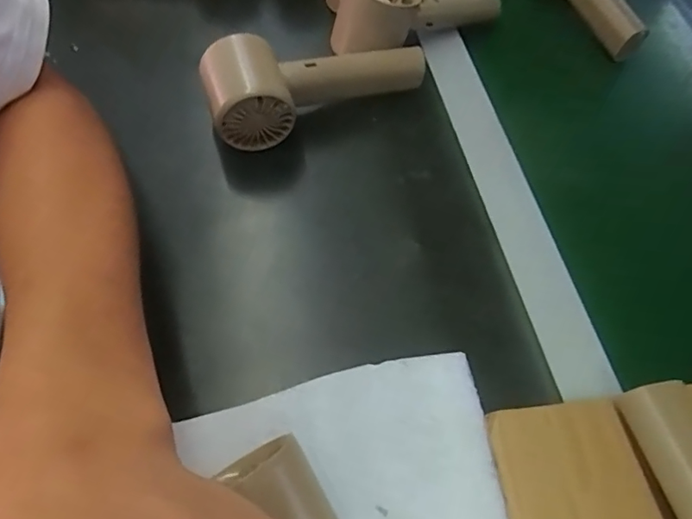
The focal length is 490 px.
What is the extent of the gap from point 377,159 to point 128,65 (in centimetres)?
28.4

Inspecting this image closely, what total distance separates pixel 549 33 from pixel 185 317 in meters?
0.418

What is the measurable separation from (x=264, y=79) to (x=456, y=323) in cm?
19.9

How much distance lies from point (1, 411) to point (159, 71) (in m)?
0.406

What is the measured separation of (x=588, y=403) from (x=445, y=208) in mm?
147

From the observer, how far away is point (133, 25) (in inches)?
18.11

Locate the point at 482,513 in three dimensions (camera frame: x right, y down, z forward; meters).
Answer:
(0.066, 0.122, 0.238)

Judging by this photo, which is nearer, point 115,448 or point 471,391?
point 115,448

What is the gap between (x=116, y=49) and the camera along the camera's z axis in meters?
0.472

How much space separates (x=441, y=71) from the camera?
1.344ft

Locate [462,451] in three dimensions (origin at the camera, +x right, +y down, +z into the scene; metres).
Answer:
(0.059, 0.098, 0.253)

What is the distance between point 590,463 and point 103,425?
0.733ft

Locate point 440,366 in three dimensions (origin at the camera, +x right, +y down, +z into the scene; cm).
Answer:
(5.2, 5.9, 27.1)

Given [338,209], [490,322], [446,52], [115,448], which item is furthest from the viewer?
[446,52]

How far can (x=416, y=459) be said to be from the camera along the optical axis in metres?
0.251

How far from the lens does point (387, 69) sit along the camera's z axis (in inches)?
14.21

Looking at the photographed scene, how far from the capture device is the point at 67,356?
164mm

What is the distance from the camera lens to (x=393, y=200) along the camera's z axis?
1.122ft

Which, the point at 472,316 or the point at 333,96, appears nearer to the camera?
the point at 472,316

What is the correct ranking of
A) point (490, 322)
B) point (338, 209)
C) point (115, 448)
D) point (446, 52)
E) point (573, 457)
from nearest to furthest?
1. point (115, 448)
2. point (573, 457)
3. point (490, 322)
4. point (338, 209)
5. point (446, 52)

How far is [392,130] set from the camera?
14.80 inches

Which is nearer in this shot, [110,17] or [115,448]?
[115,448]

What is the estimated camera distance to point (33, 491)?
0.427ft
